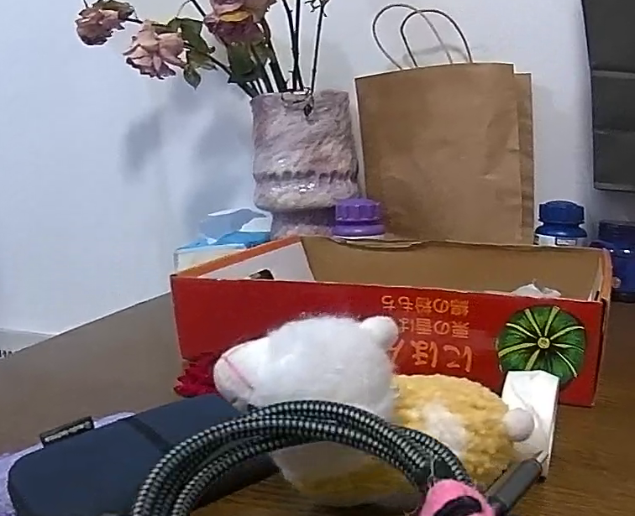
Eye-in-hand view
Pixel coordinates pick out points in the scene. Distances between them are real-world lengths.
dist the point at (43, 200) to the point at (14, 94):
0.234 m
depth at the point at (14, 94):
1.125 m
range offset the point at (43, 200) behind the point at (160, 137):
0.155 m
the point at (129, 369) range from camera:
0.482 m
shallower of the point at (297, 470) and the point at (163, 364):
the point at (297, 470)
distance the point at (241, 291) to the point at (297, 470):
0.240 m
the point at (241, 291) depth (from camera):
0.455 m
